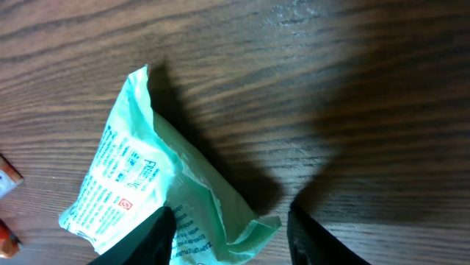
**To close the horizontal gap between the small red packet at (x=13, y=182) and the gripper by moving only the gripper, should it be shifted right or left?
A. left B. right**
A

**If I want a cropped picture showing the green packet at (x=150, y=173) without the small red packet at (x=13, y=182), should I cut from the right or left side?
A. left B. right**
A

